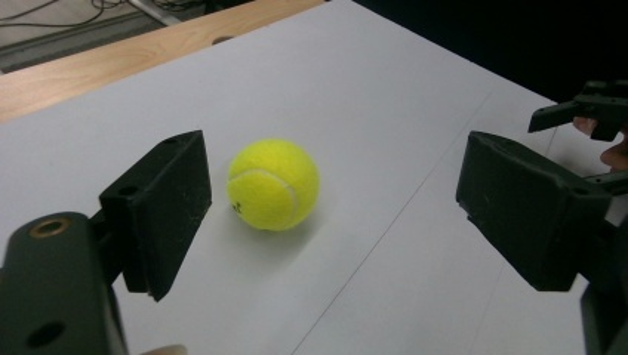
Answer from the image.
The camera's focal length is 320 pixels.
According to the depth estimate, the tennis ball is 207 mm from the camera.
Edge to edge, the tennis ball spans 63 mm.
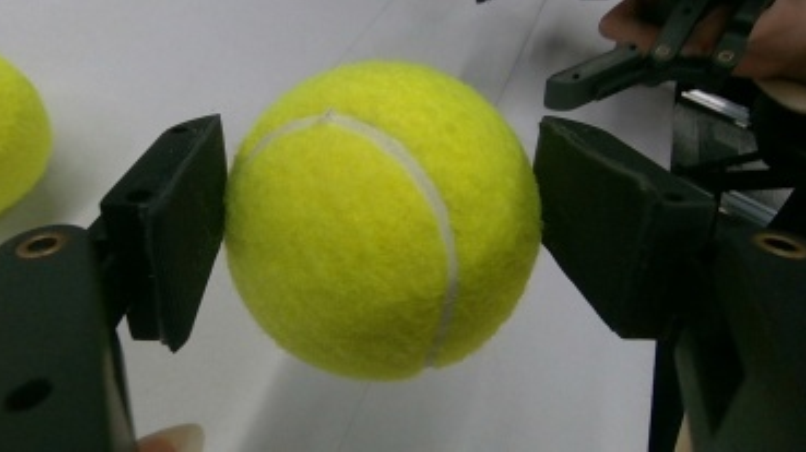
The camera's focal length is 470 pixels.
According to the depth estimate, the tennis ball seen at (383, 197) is 85 mm from the camera.
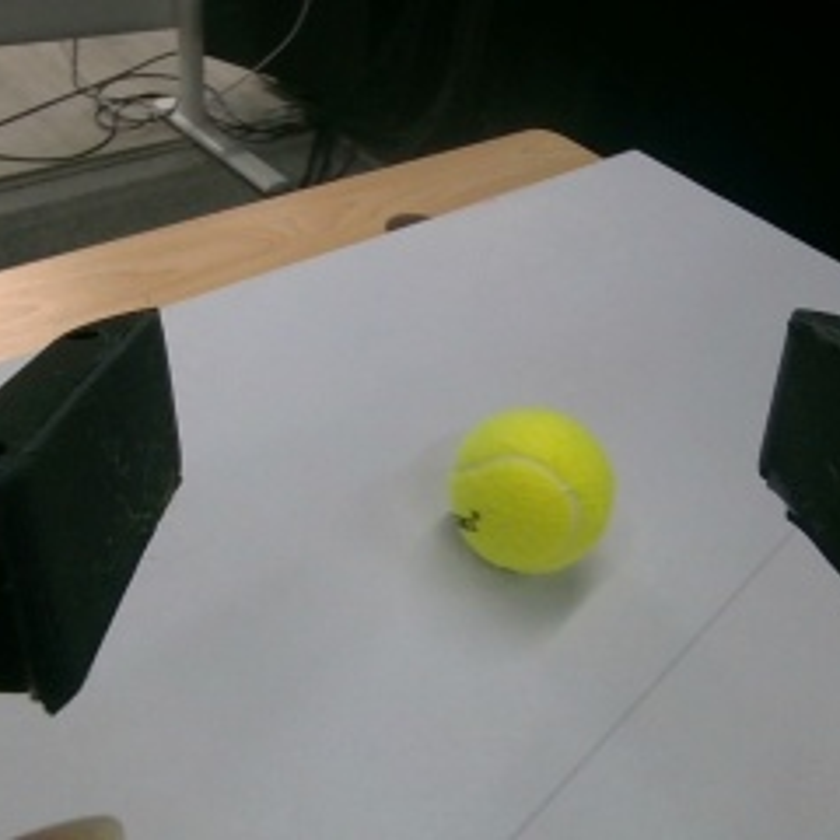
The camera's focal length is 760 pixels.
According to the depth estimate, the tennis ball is 283 mm from the camera.
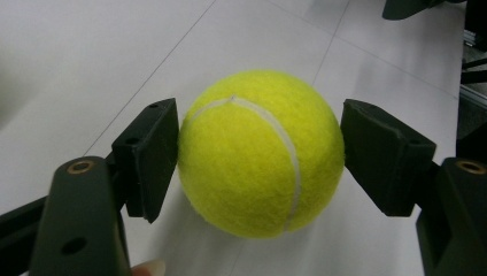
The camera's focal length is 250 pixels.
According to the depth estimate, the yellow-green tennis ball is 82 mm from the camera.
